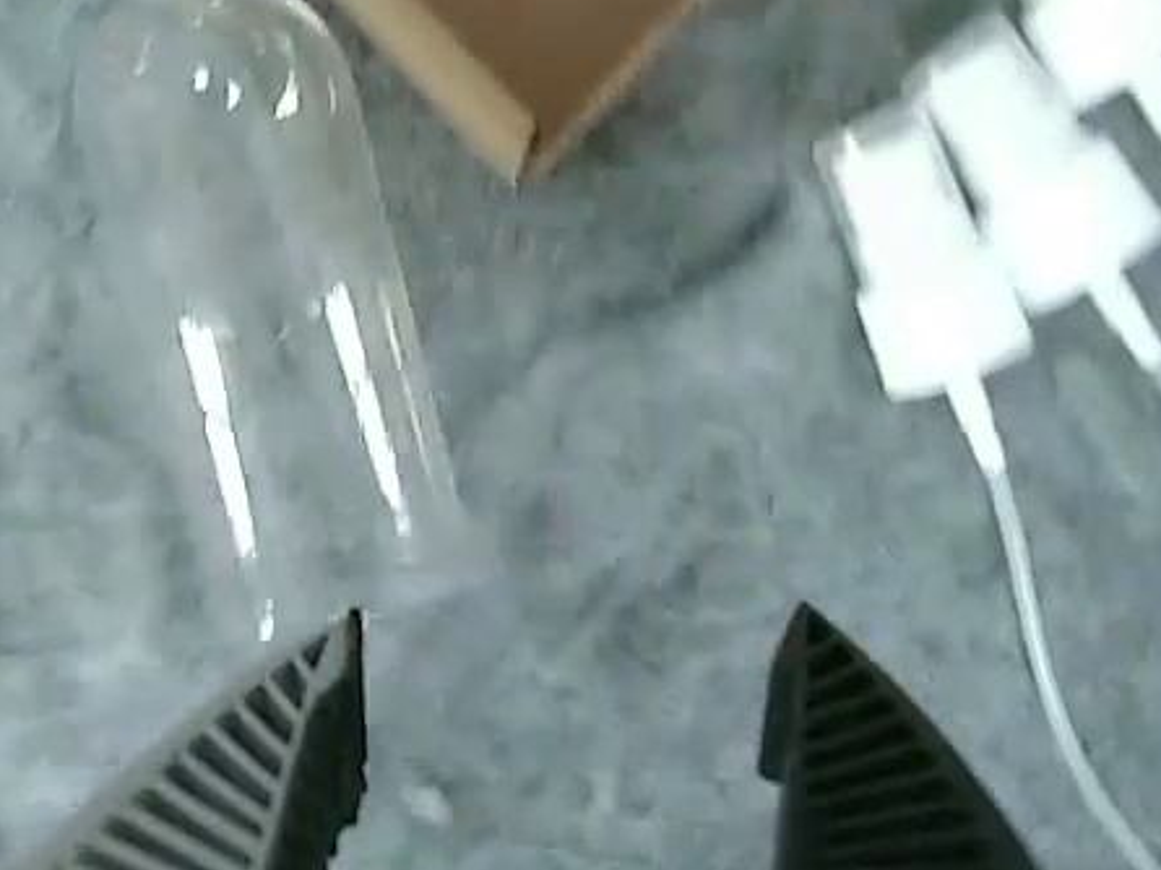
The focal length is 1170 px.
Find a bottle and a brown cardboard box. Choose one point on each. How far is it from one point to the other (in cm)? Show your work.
Bottle: pixel (243, 230), depth ≈ 20.0 cm
Brown cardboard box: pixel (521, 6), depth ≈ 19.0 cm
Offset in the image plane ≈ 5.8 cm
Depth offset = 20.0 - 19.0 = 1.0 cm
Total distance = √(offset in the image plane² + depth offset²) = √(5.8² + 1.0²) = 5.9 cm
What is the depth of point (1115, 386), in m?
0.194
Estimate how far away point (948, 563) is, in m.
0.201
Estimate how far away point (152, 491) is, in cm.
20.9
